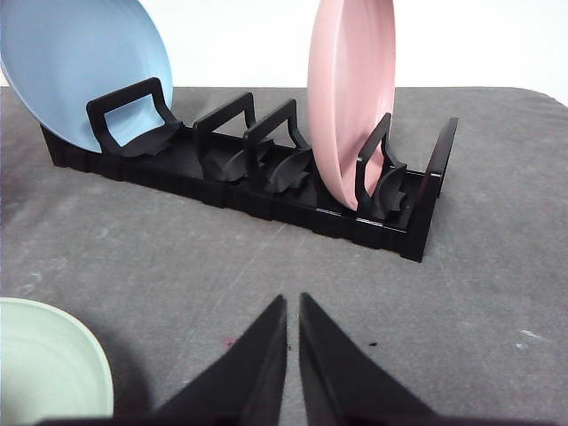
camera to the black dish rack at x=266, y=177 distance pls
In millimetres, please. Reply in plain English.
The depth is 370 millimeters.
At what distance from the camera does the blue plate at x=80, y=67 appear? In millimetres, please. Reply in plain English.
The blue plate at x=80, y=67 sits about 427 millimeters away.
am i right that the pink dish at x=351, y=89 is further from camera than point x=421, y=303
yes
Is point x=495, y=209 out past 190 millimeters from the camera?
yes
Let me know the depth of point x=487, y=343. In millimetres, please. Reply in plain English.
Close to 254 millimeters.
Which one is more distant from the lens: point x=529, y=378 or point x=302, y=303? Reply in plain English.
Farther: point x=529, y=378
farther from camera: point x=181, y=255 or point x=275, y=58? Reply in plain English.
Point x=275, y=58 is further away.
